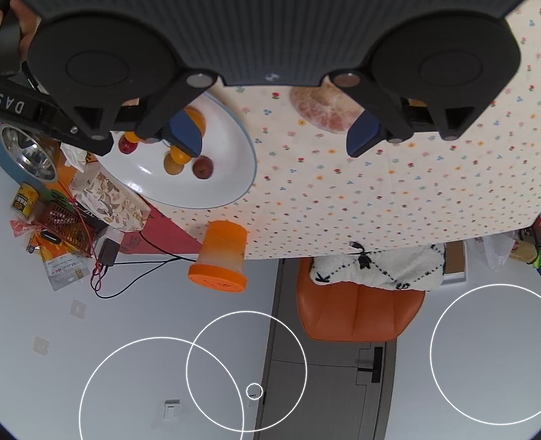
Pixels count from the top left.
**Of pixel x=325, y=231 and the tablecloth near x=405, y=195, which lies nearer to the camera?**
the tablecloth near x=405, y=195

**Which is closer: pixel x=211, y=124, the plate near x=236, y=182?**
pixel x=211, y=124

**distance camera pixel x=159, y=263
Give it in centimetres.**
94.4 centimetres

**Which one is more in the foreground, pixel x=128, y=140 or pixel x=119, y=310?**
pixel x=128, y=140

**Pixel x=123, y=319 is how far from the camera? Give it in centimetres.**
74.4 centimetres

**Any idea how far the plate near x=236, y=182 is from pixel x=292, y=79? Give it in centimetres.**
22.4 centimetres

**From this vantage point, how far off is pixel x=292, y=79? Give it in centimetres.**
5.9 centimetres

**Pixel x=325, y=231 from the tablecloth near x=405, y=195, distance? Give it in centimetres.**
15.4 centimetres

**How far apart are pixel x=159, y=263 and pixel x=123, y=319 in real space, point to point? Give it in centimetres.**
28.3 centimetres

